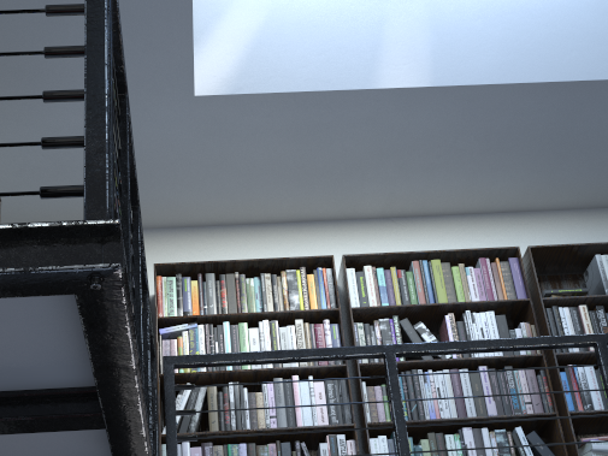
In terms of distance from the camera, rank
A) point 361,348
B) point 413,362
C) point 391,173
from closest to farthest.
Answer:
point 361,348
point 413,362
point 391,173

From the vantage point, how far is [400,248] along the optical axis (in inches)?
216

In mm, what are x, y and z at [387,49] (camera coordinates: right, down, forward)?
(365, -788, 4805)

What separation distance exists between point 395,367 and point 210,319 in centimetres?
113

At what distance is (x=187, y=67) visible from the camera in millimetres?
4436

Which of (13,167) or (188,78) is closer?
(188,78)

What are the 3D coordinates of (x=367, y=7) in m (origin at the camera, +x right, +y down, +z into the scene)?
(0.29, -1.00, 4.93)

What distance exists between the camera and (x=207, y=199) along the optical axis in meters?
5.27

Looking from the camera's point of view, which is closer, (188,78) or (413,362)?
(188,78)

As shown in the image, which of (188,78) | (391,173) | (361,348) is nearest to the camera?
(361,348)

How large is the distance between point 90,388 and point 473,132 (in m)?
3.18

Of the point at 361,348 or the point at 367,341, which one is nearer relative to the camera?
the point at 361,348

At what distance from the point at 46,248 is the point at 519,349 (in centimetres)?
283

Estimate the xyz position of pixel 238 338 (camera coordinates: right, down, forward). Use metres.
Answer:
(-0.30, 0.51, 4.86)

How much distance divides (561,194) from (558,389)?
1148mm

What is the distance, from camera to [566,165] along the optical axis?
17.5 ft

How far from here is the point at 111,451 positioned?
2.33 metres

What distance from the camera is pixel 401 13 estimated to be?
4.93 meters

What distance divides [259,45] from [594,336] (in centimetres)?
189

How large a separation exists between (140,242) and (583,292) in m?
2.76

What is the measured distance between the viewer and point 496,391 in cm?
481

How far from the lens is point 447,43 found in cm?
485

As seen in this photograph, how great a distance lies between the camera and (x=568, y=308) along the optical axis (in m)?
5.08
